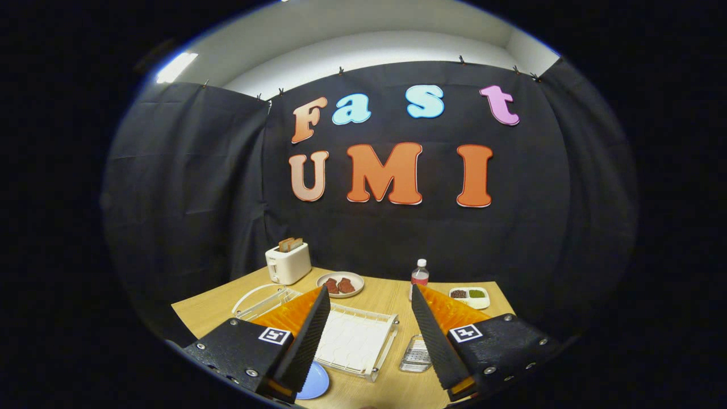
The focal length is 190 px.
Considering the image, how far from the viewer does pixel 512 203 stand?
1.991 ft

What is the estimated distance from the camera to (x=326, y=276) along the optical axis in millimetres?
727

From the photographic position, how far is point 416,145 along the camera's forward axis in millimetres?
733

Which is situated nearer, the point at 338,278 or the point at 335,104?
the point at 338,278

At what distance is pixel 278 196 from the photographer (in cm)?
106.1

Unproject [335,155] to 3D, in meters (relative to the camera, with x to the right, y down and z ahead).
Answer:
(-0.166, -0.320, 0.886)

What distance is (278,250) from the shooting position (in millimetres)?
697

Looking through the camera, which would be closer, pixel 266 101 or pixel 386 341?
pixel 386 341

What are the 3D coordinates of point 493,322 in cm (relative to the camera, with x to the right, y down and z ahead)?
(6.5, 6.6, 6.2)

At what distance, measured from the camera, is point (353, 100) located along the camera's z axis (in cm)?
82.9

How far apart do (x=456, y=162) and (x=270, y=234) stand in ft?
3.729

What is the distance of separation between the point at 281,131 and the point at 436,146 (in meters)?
0.968

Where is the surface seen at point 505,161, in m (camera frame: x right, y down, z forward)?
(0.572, -0.243, 0.600)

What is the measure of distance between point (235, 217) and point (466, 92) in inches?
58.46

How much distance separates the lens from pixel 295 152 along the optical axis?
986 mm

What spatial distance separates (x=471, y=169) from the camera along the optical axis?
663 mm

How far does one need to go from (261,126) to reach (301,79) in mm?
526

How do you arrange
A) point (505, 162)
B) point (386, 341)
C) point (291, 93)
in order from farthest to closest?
point (291, 93), point (505, 162), point (386, 341)

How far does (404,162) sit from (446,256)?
0.496 meters

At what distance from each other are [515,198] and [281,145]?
131.3cm

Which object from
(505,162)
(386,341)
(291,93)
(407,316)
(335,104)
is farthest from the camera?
(291,93)

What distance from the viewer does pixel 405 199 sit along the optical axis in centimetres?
77.5

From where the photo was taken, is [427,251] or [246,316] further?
[427,251]
